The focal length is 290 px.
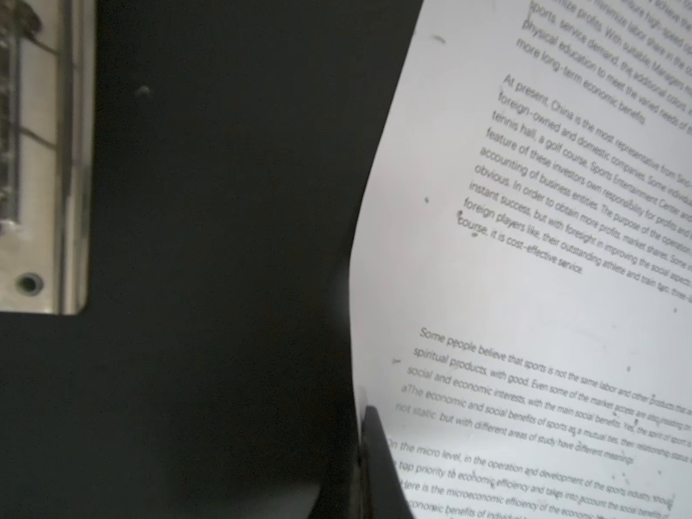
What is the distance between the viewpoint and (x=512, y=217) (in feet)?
0.31

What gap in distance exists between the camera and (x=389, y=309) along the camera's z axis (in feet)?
0.30

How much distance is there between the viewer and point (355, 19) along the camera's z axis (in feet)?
0.28

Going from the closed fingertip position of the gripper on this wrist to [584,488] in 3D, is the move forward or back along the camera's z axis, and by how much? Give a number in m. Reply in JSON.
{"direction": "forward", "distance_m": 0.021}

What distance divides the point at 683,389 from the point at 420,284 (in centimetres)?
13.3

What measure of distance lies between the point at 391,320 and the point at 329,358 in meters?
0.02

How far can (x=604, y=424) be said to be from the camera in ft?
0.37

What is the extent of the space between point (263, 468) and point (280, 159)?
0.09m

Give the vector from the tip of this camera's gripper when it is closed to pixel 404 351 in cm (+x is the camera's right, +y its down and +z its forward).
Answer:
(1.5, -2.2, 0.1)

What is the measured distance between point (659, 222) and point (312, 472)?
155mm

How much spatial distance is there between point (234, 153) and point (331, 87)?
0.03 m

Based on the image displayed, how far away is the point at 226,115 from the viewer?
0.08m

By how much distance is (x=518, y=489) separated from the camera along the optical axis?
0.11 meters

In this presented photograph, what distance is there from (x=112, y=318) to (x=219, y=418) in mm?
40

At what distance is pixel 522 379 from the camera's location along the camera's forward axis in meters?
0.10

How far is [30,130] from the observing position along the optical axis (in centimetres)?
7.5

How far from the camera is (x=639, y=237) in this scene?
0.10m

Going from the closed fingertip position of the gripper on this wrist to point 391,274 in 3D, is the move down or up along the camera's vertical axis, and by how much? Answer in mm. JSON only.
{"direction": "up", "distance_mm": 46}

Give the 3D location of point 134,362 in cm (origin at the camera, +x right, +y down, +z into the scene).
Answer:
(-5.9, 2.7, 8.5)

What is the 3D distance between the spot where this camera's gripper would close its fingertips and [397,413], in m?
0.01

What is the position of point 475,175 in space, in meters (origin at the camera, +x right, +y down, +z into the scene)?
(0.042, -0.025, 0.092)

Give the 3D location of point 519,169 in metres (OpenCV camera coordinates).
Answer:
(0.058, -0.028, 0.094)
